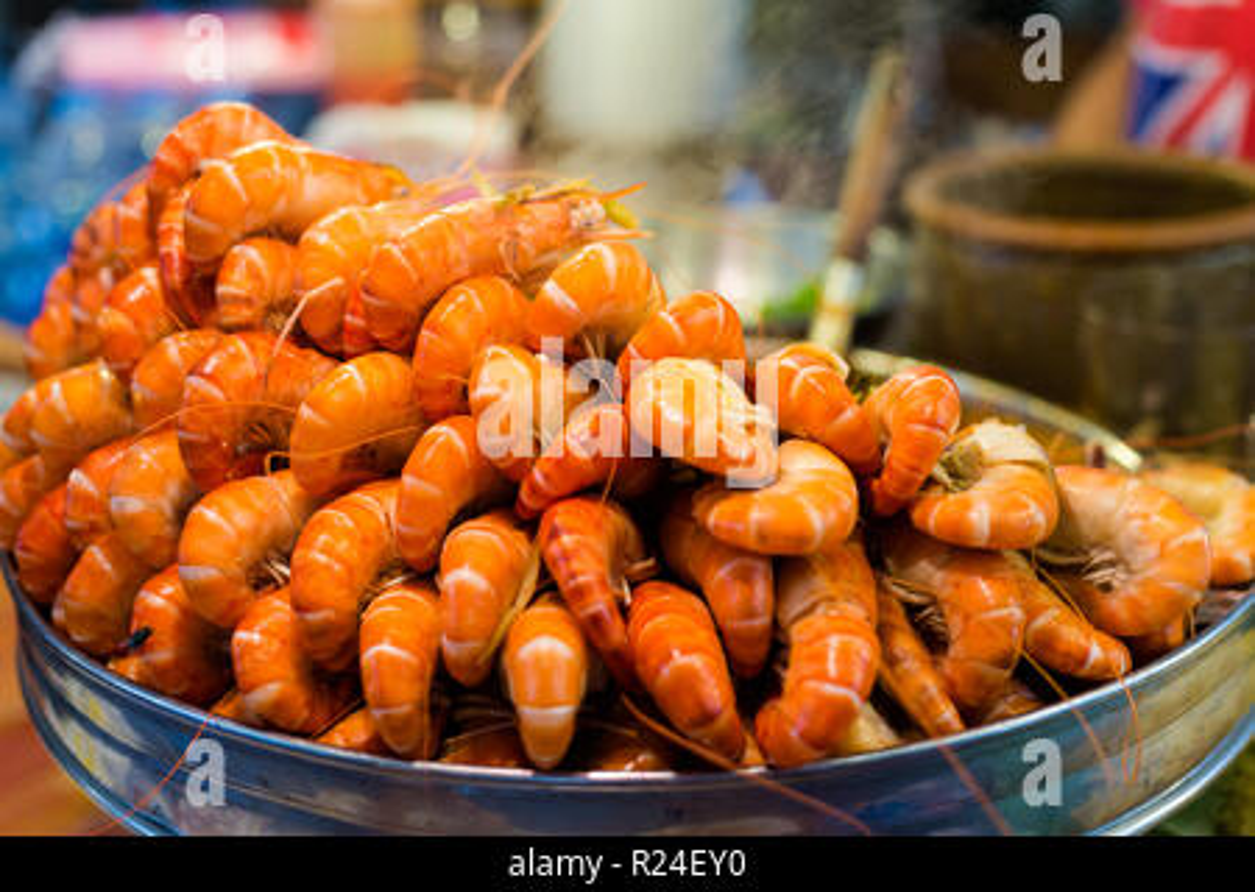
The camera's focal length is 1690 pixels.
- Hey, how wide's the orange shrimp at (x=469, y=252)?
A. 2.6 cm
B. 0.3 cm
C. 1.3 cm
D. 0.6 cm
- A. 2.6 cm
